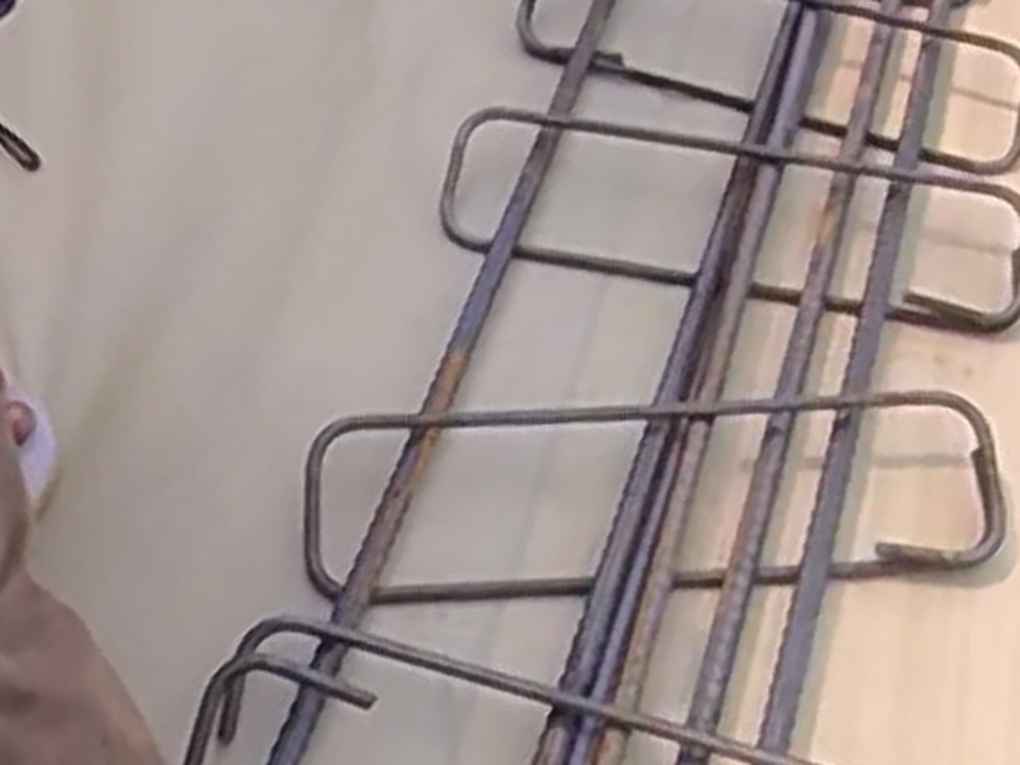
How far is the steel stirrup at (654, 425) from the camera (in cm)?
62.4
